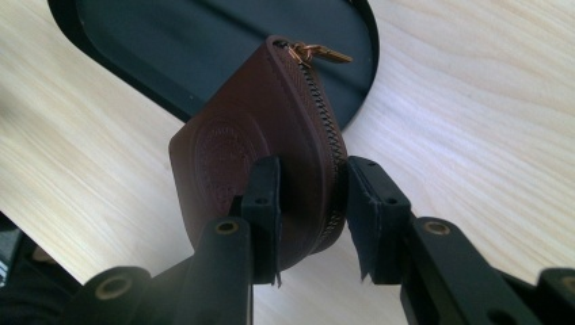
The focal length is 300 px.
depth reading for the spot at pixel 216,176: 14.6 centimetres.
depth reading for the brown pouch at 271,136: 11.2 centimetres.
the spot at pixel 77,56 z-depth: 27.8 centimetres.
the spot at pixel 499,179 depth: 21.3 centimetres.
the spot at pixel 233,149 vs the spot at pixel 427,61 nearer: The spot at pixel 233,149.
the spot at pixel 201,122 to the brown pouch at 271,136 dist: 5.3 centimetres.
